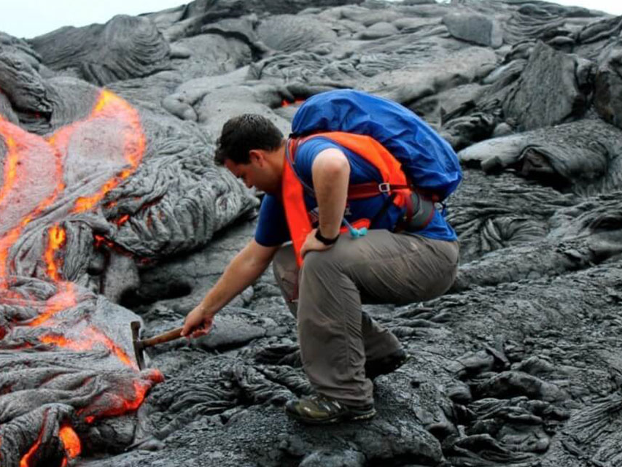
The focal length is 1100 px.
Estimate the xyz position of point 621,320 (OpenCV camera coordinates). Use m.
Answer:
(1.95, 0.55, 6.84)

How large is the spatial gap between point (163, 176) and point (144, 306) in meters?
1.30

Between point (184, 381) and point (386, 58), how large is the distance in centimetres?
811

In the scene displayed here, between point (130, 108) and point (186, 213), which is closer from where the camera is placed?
point (186, 213)

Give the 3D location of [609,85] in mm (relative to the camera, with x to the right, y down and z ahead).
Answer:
(2949, -1464, 10738)

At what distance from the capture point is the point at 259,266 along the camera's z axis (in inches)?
208

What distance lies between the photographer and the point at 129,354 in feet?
22.0

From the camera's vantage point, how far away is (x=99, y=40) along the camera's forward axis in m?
13.8

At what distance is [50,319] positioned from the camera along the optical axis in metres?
6.86

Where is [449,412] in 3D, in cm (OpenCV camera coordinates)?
(70, 91, 556)

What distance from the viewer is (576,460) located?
16.8 ft

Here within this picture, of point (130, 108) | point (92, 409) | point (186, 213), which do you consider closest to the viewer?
point (92, 409)

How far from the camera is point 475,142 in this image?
11111mm

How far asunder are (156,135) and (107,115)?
0.66 m

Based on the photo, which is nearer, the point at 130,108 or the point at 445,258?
the point at 445,258

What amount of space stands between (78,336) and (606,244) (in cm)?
396

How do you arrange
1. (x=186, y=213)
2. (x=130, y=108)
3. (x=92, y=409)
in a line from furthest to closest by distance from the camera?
1. (x=130, y=108)
2. (x=186, y=213)
3. (x=92, y=409)

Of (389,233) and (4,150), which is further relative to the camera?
(4,150)

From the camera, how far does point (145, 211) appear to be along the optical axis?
8.70 m

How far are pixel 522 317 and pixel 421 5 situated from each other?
10.5 m

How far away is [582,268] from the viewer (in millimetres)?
7941

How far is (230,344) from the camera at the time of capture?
23.4ft

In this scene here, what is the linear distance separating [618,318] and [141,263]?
3614 millimetres
